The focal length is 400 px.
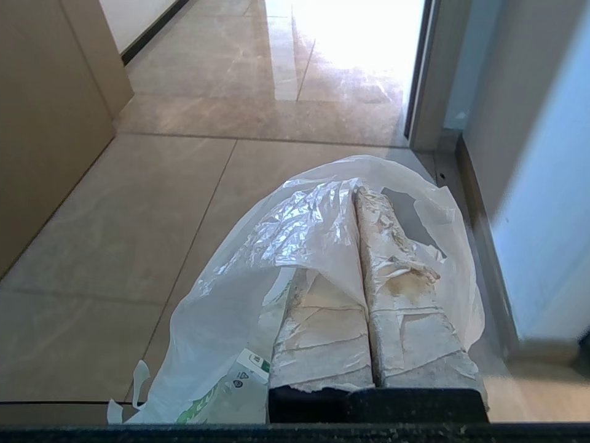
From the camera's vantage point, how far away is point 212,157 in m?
1.222

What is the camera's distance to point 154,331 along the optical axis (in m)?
0.821

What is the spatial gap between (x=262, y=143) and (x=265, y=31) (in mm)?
898

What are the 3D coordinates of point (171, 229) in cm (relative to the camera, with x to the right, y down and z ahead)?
(-31.0, 2.1, 101.8)

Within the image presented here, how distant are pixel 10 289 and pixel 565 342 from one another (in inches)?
44.95

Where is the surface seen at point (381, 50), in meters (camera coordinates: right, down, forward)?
(0.375, -0.739, 1.701)

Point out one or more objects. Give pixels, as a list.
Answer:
- trash bag (267, 271)

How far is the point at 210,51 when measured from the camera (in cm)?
174.7

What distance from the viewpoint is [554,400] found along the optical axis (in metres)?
0.675

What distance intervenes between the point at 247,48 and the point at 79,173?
3.107 ft

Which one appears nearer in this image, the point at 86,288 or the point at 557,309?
the point at 557,309

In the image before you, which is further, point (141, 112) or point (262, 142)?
point (141, 112)

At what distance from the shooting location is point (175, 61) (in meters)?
1.701

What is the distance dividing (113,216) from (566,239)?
100.6 centimetres

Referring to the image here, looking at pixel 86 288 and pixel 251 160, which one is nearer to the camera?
pixel 86 288

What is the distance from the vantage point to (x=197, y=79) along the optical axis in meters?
1.575

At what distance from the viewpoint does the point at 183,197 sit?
1102 mm

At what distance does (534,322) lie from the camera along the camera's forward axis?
26.09 inches
